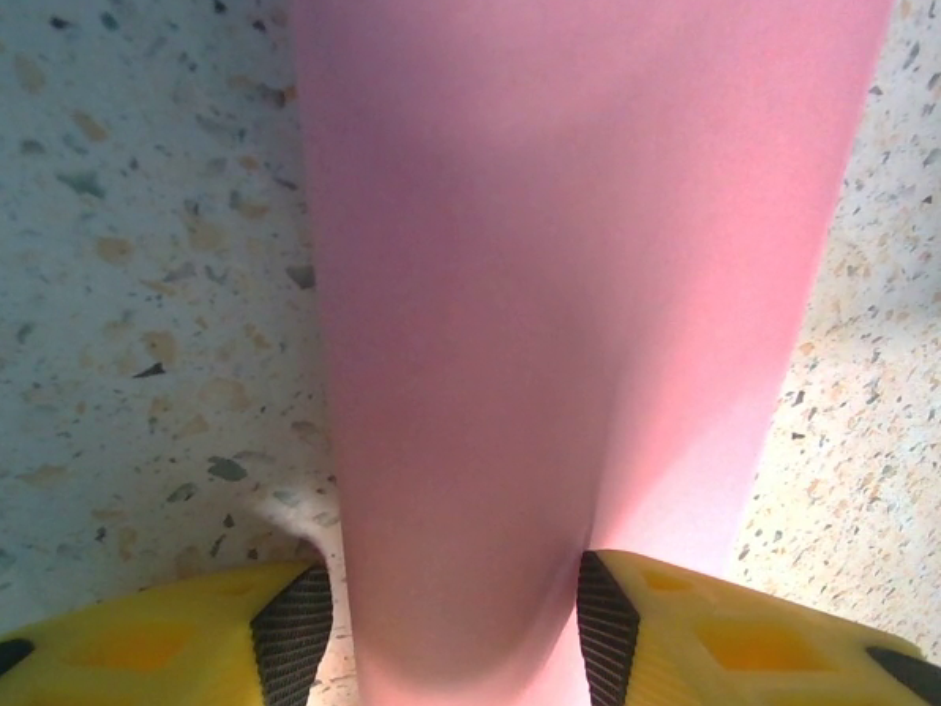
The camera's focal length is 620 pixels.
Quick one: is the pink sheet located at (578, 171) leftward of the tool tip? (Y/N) N
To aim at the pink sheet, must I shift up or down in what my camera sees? up
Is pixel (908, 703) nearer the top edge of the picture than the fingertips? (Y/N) N
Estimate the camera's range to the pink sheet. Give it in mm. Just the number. 75
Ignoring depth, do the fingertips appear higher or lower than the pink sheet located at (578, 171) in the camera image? lower
